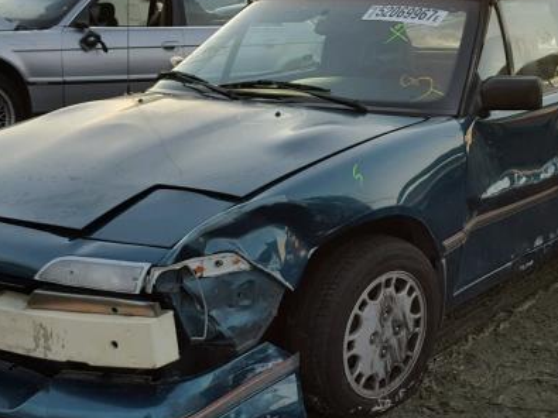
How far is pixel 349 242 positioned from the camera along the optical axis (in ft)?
9.90

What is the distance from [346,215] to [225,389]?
0.71 metres

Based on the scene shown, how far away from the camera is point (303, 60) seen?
3827mm

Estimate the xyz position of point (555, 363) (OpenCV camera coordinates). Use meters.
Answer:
(1.16, 0.65, 3.72)

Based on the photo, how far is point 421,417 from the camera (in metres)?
3.24

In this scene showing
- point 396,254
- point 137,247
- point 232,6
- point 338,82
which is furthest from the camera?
point 232,6

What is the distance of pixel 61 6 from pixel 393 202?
5485 millimetres

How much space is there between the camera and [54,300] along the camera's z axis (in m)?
2.50

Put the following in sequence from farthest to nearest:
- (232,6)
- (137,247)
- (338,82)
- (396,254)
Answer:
(232,6) > (338,82) > (396,254) > (137,247)

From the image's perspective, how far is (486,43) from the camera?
3.69m

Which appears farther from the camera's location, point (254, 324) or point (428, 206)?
point (428, 206)

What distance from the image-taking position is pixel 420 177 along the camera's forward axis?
124 inches

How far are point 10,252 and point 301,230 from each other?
88 cm

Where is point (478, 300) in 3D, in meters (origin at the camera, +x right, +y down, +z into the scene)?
(0.98, 0.45, 4.39)

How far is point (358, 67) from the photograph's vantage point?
12.1 feet

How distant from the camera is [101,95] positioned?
773 centimetres

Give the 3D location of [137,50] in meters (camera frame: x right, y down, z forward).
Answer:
(-1.27, -1.42, 7.90)

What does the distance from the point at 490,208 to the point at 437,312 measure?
0.52 meters

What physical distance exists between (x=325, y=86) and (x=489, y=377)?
53.0 inches

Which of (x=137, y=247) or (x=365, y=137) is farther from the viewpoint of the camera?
(x=365, y=137)

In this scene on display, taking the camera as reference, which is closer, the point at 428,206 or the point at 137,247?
the point at 137,247

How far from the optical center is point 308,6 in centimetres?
403

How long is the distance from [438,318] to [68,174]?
4.79ft
